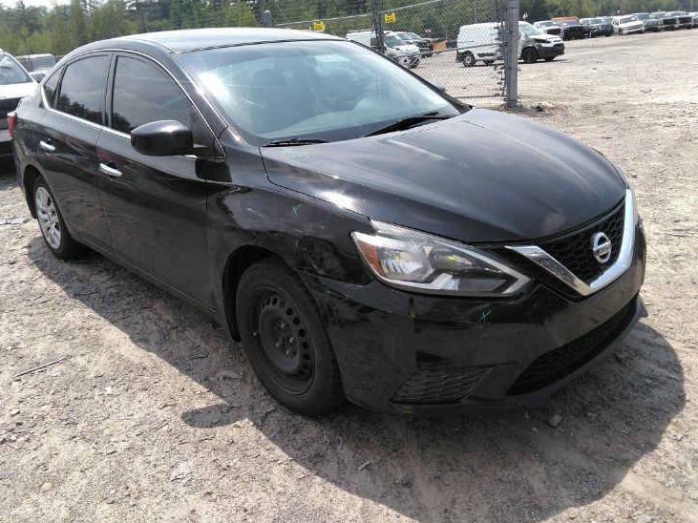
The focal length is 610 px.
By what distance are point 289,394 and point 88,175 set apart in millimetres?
2170

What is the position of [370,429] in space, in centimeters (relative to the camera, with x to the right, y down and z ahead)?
(10, 77, 281)

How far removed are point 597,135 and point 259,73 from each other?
6250 mm

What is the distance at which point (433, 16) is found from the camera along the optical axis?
1226cm

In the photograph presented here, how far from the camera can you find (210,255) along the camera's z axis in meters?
3.03

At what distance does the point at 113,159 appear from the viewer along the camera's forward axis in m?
3.69

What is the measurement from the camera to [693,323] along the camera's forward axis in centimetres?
344

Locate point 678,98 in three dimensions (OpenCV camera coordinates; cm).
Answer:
(569, -281, 1055)

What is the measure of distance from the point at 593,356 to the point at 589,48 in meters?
36.5

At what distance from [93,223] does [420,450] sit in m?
2.79

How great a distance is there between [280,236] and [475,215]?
2.68 feet

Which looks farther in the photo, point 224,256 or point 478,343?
point 224,256

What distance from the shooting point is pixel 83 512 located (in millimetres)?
2469

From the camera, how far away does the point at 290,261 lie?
100 inches

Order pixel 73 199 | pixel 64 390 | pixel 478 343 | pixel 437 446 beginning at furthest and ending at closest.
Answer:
pixel 73 199 → pixel 64 390 → pixel 437 446 → pixel 478 343

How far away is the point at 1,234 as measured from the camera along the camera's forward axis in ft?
19.8

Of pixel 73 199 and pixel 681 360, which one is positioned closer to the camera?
pixel 681 360

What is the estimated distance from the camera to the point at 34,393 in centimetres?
330

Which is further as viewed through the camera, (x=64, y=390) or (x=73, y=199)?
(x=73, y=199)

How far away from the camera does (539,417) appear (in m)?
2.80

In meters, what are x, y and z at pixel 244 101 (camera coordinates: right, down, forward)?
(-0.54, -0.83, 3.14)

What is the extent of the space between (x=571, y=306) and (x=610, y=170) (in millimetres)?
1016

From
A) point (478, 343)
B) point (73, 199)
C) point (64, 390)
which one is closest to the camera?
point (478, 343)
